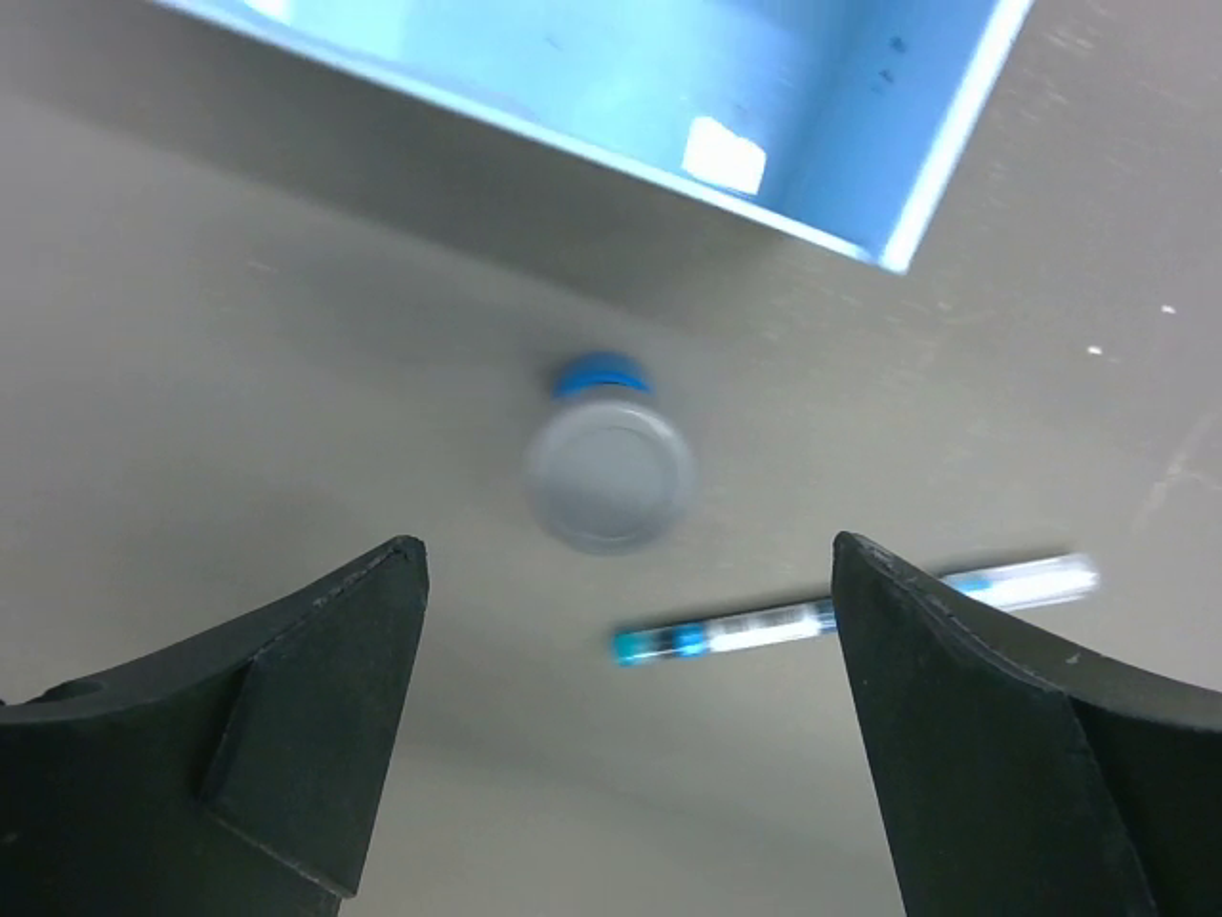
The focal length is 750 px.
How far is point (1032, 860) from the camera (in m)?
0.076
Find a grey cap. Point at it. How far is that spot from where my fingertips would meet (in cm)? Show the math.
Where the fingertips would meet: pixel (625, 555), depth ≈ 14.9 cm
Grey cap: pixel (608, 463), depth ≈ 14.4 cm
Forward = object depth − fingertip depth = 14.4 − 14.9 = -0.5 cm
Right of the fingertips ≈ -0.3 cm
Down from the fingertips ≈ -1.8 cm
Straight-line distance = √(forward² + right² + down²) = √((-0.5)² + (-0.3)² + (-1.8)²) = 1.9 cm
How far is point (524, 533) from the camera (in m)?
0.217
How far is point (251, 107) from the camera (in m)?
0.180
